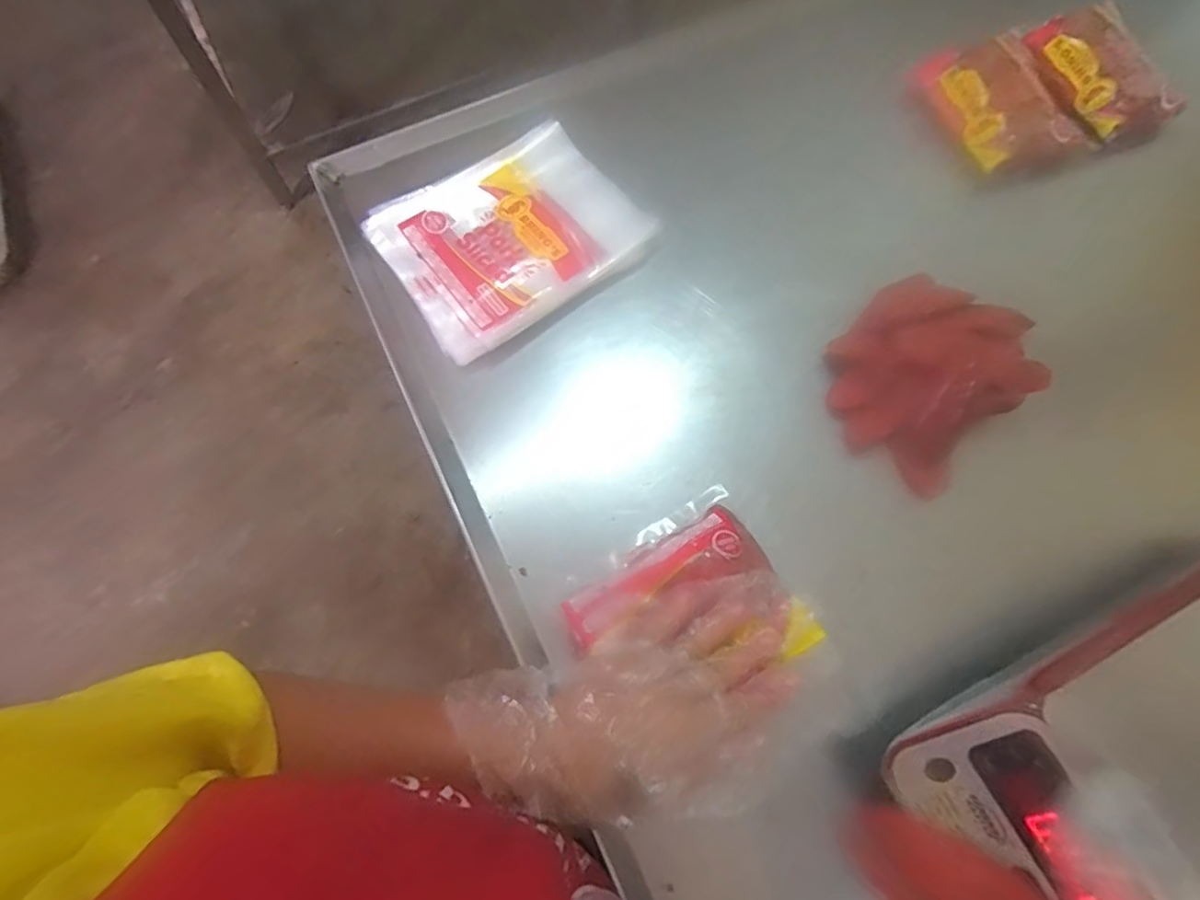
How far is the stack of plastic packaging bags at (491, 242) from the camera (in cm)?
51.2
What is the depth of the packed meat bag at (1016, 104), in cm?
54.6
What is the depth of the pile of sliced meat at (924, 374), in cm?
45.2
